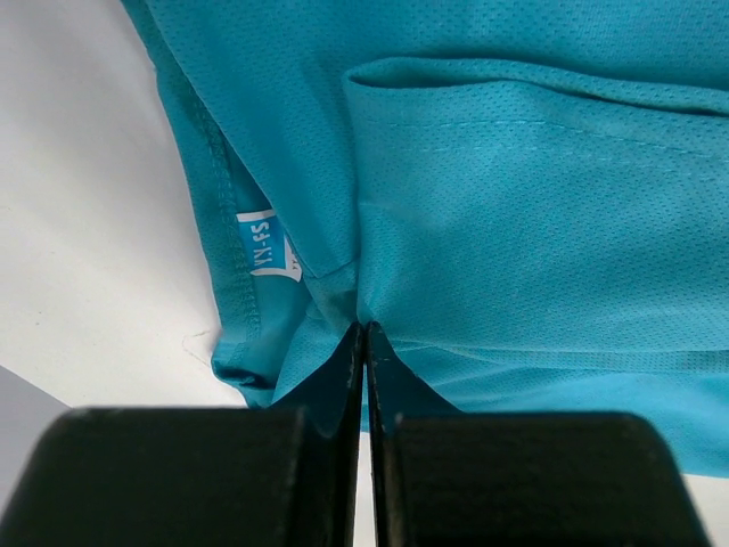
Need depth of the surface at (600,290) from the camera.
0.130m.

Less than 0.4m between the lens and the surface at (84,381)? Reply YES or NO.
YES.

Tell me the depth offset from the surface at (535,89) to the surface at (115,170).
0.034m.

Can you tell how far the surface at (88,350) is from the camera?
0.204m.

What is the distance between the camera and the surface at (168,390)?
0.223m.

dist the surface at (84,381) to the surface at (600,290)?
0.248m.

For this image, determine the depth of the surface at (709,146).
0.100m.

